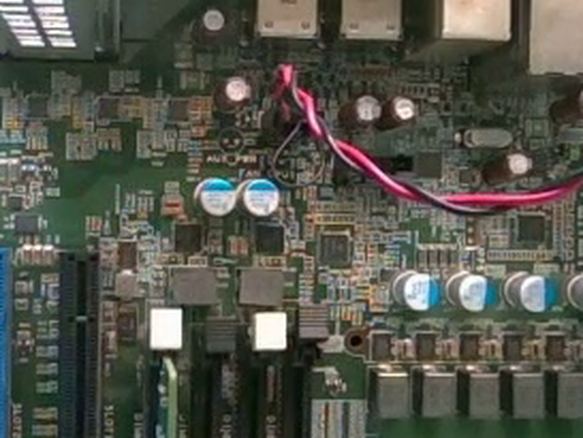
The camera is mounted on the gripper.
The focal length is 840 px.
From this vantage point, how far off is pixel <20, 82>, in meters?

About 0.185m from the camera.

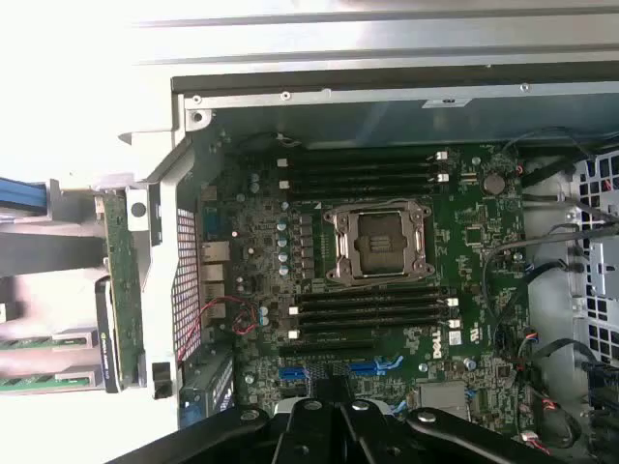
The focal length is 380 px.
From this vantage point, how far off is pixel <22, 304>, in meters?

About 0.364m from the camera.

